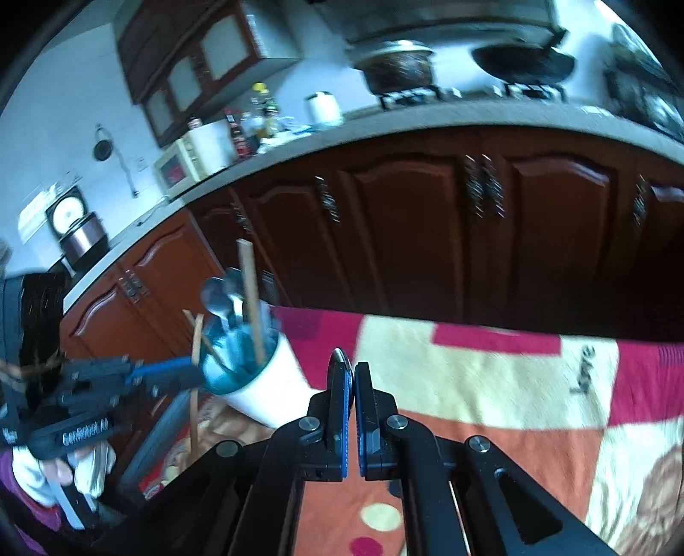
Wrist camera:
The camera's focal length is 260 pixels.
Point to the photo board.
The camera can't see the photo board from here.
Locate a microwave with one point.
column 187, row 160
